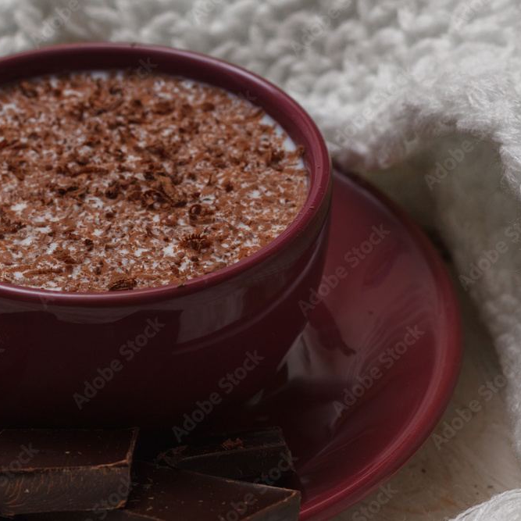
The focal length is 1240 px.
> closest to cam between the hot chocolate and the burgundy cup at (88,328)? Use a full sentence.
Looking at the hot chocolate and the burgundy cup at (88,328), what sits nearer the lens is the burgundy cup.
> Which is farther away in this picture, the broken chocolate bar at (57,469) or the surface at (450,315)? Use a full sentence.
Between the broken chocolate bar at (57,469) and the surface at (450,315), the one lying at greater depth is the surface at (450,315).
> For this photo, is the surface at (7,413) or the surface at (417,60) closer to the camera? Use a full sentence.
Of the surface at (7,413) and the surface at (417,60), the shallower in depth is the surface at (7,413).
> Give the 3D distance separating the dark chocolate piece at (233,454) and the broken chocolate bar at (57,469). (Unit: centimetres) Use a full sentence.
Taking depth into account, the dark chocolate piece at (233,454) and the broken chocolate bar at (57,469) are 4.1 cm apart.
